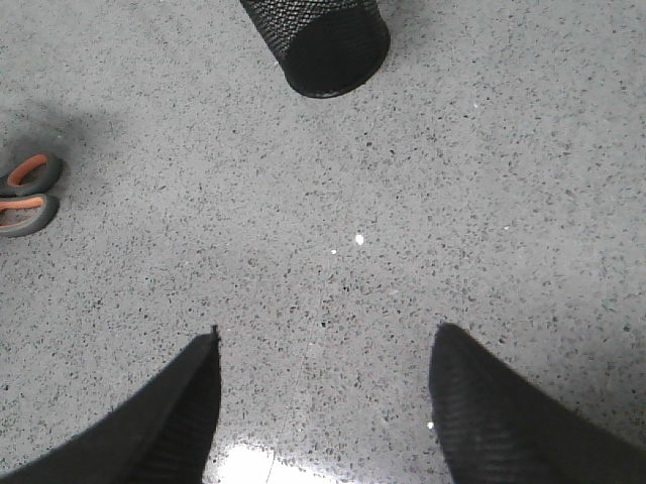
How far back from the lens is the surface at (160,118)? About 16.1 inches.
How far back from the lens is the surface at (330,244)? About 12.0 inches.
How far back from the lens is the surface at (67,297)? About 14.4 inches.
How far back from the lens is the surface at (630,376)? About 8.9 inches.
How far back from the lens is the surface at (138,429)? About 3.0 inches.
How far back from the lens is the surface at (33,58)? About 20.2 inches.
